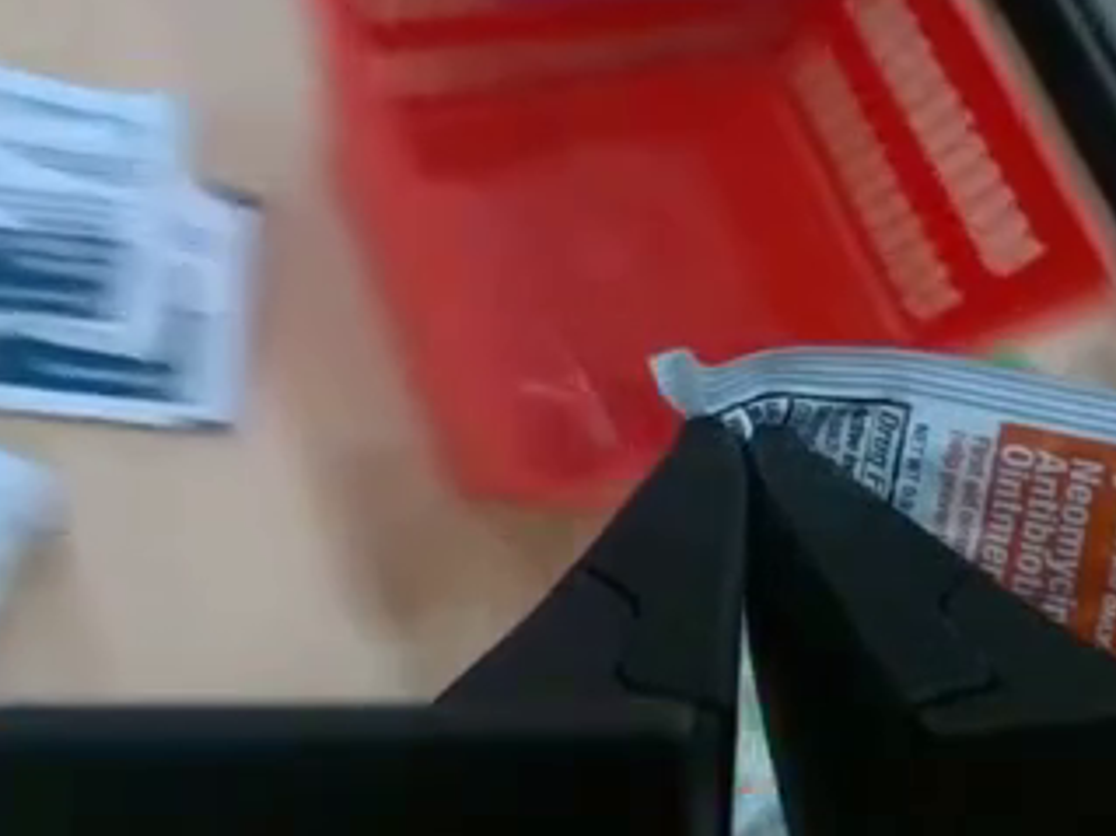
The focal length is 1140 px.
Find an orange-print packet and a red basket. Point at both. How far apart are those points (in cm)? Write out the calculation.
Orange-print packet: pixel (1054, 498), depth ≈ 12.5 cm
Red basket: pixel (697, 166), depth ≈ 28.3 cm
Difference in the image plane ≈ 5.8 cm
Depth difference = 28.3 - 12.5 = 15.8 cm
Straight-line distance = √(difference in the image plane² + depth difference²) = √(5.8² + 15.8²) = 16.8 cm
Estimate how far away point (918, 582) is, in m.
0.07
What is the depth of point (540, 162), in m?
0.26
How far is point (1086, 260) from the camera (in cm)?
24.7
